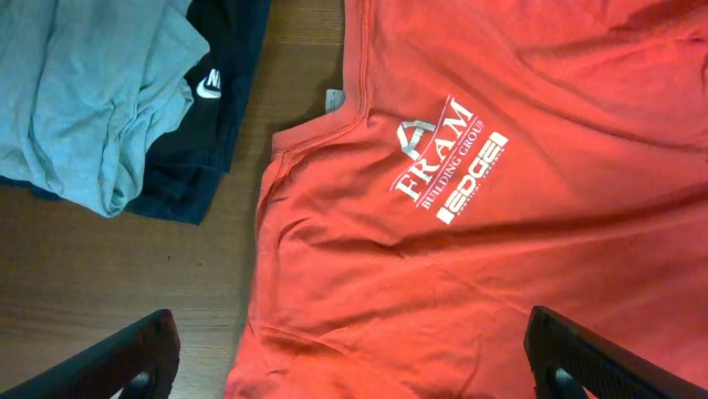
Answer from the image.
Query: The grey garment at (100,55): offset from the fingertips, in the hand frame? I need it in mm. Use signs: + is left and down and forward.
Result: (173, -54, 190)
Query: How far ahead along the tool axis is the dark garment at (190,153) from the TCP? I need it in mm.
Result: 212
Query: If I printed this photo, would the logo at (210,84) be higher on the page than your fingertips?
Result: yes
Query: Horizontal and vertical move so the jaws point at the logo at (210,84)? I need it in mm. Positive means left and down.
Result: (114, -29)
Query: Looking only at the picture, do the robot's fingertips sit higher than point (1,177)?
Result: no
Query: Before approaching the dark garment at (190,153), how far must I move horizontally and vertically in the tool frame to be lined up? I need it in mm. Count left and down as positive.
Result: (135, 24)
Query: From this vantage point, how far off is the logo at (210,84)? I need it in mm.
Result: 286
